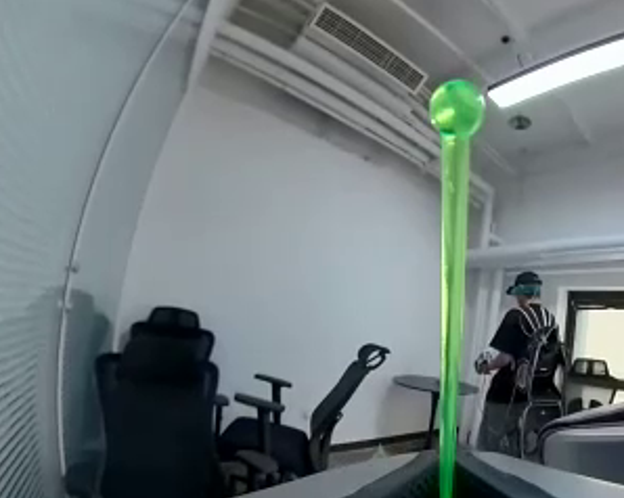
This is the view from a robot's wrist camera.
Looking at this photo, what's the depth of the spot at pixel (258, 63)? ~7.0 ft
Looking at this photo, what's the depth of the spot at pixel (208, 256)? ~7.3 ft
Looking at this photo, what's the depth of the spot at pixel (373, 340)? ~8.7 ft
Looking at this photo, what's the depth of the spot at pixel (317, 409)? ~5.8 ft
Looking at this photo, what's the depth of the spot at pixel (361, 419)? ~8.1 ft
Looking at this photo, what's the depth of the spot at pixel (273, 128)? ~8.3 ft
